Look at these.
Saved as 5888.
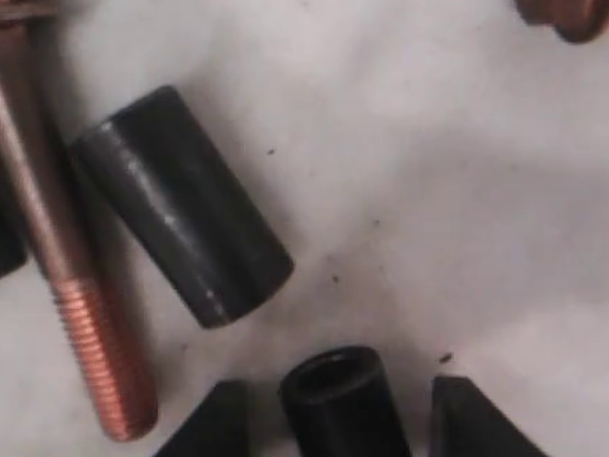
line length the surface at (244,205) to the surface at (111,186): 0.02 metres
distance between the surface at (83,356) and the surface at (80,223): 0.02 metres
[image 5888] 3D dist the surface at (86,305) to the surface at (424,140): 0.06 metres
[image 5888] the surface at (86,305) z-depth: 0.11 metres
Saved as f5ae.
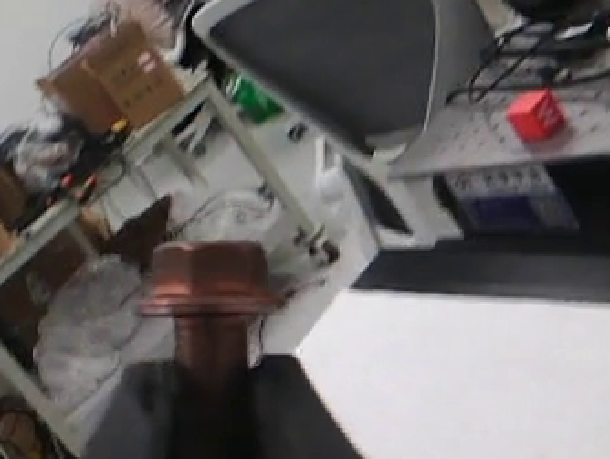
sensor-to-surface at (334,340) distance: 0.82 metres
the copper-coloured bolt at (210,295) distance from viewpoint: 0.10 metres
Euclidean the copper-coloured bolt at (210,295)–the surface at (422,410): 0.59 metres
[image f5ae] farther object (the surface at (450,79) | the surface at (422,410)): the surface at (450,79)
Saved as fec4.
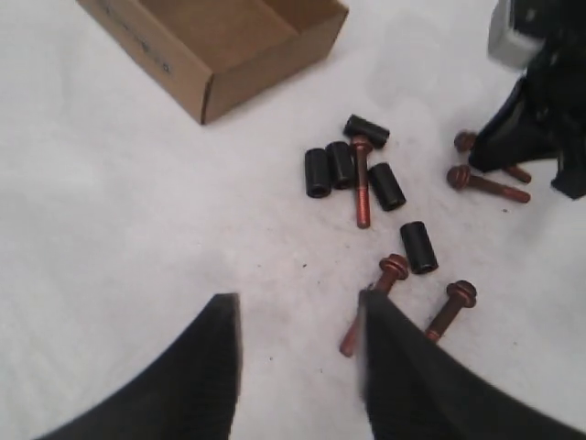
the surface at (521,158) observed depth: 0.32 metres
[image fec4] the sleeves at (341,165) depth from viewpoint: 0.32 metres
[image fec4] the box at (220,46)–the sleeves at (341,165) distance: 0.14 metres
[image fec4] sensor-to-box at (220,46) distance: 0.36 metres
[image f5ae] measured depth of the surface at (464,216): 0.87 metres
